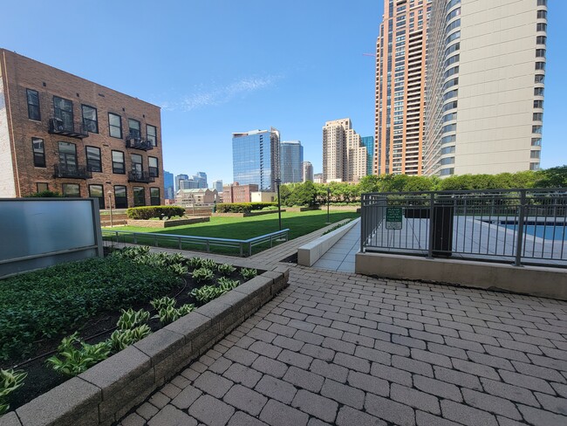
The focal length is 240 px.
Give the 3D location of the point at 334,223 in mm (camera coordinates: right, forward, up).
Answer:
(3510, 16578, -690)

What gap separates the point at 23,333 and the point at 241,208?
24.6 metres

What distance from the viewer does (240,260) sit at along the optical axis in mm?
5996

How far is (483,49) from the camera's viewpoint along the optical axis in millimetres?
50500

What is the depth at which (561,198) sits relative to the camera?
4.15m

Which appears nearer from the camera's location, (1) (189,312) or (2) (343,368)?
(2) (343,368)

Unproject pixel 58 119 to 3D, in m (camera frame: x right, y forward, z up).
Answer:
(-17.98, 19.30, 7.51)

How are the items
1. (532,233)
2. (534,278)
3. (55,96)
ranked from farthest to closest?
1. (55,96)
2. (532,233)
3. (534,278)

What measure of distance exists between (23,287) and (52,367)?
9.40 ft

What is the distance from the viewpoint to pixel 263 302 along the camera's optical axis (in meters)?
3.99

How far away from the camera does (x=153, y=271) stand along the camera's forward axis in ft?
15.6

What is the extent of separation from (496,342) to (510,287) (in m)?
1.99

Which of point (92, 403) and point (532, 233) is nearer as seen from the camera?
point (92, 403)

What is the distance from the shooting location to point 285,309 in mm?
3844

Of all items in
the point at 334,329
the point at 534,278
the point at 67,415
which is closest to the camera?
the point at 67,415

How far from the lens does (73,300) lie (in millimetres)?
3295

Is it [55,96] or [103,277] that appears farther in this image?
[55,96]

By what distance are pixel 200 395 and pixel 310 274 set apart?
362 centimetres

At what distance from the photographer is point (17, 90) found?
56.4ft

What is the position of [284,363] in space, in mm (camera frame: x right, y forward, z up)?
(14, 2555, -1595)

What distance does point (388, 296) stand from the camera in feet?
13.8

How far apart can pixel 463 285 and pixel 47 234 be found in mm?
9204

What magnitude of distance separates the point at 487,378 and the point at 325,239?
17.5ft
